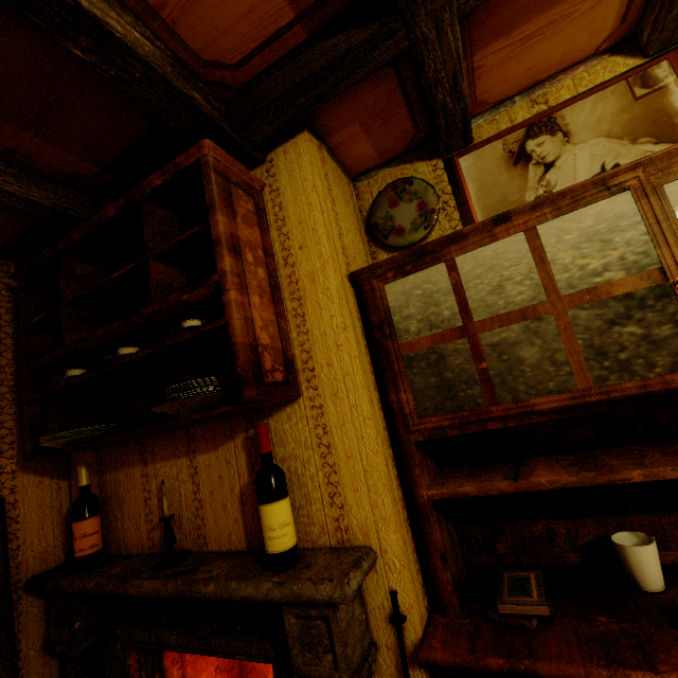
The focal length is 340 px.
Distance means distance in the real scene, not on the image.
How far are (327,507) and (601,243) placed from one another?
1.21 m

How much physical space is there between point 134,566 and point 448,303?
170 centimetres

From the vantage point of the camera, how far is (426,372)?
1.21 m

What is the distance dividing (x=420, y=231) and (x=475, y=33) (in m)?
0.75

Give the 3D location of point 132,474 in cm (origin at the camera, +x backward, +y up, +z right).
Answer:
(-168, -67, -102)

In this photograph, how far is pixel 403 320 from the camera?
1.26 m

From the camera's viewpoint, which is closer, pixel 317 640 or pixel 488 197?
pixel 317 640

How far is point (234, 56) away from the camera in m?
1.16

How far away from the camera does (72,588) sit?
56.7 inches

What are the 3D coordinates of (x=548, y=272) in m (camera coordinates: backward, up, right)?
(-1.04, 0.20, 0.64)

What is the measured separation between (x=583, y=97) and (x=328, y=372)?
161 cm

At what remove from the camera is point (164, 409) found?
115 centimetres

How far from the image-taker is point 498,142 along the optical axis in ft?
5.26

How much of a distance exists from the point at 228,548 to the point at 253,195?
4.77 ft

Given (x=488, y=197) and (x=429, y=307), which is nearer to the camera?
(x=429, y=307)

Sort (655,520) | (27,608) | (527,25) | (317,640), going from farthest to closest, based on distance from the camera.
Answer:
1. (27,608)
2. (527,25)
3. (655,520)
4. (317,640)

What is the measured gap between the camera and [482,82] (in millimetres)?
1479

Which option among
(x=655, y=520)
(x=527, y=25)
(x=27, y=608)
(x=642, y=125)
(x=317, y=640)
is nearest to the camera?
(x=317, y=640)

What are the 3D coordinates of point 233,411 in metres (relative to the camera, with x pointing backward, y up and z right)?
(-1.24, -0.27, -0.39)

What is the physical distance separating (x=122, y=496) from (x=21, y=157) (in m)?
1.56

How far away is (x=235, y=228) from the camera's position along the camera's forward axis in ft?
4.03

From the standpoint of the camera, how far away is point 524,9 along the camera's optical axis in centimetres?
121
